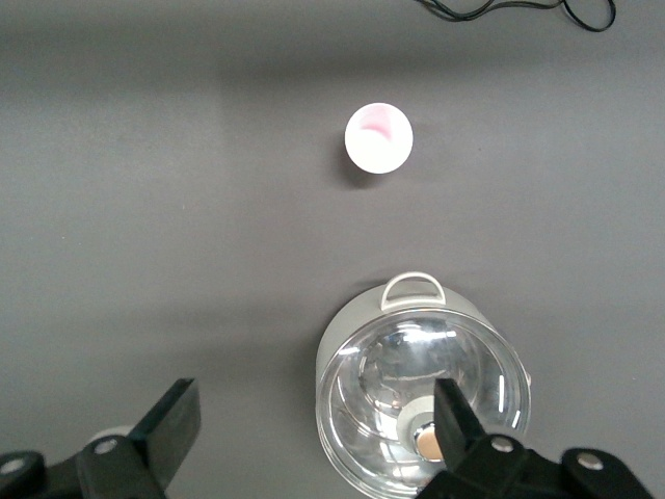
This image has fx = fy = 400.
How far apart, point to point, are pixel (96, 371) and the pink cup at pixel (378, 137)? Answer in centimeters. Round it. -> 52 centimeters.
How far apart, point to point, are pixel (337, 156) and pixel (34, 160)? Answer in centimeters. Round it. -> 40 centimeters.
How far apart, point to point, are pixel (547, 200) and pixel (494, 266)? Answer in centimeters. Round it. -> 11 centimeters.
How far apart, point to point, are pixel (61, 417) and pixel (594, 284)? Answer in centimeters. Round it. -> 79 centimeters.
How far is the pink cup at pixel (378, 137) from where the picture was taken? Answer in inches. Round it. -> 20 inches.
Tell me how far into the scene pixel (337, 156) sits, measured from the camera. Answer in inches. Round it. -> 21 inches.
